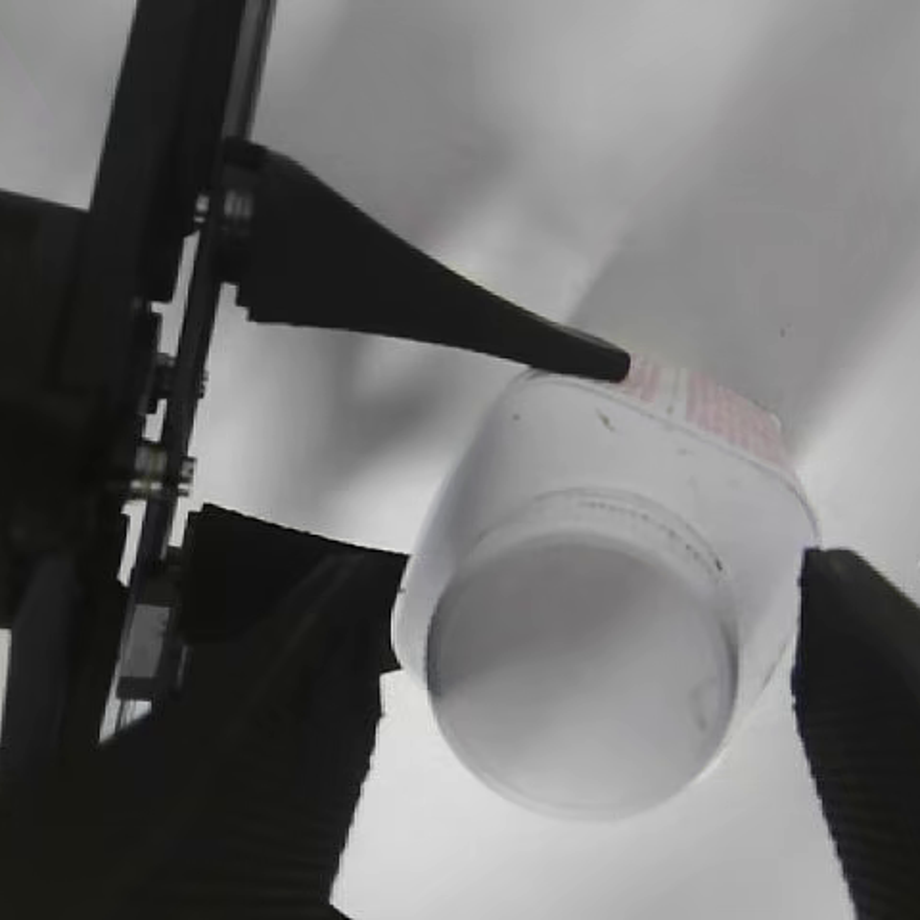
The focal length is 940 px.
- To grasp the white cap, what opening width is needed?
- About 0.039 meters
